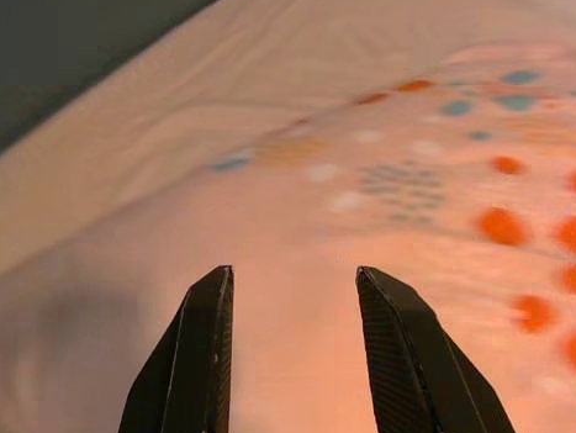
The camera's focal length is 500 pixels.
Pixel column 72, row 178 sits fifty-two centimetres from the camera.
The 3D distance between pixel column 72, row 178 and pixel column 371, row 343 comes to forty-nine centimetres.
Subtracting the depth of pixel column 14, row 420 from that of pixel column 93, row 191 gives twenty-one centimetres.
Measured from the camera, pixel column 362, row 157 is thirty-five centimetres away.
